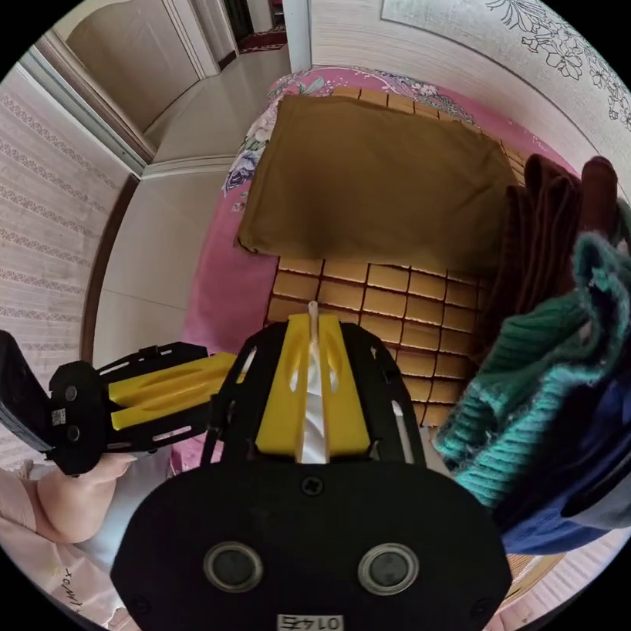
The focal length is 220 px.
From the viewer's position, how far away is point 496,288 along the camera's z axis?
0.17 m

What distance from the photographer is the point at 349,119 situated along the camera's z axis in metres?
0.20

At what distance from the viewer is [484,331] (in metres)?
0.17

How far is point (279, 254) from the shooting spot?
0.614 ft
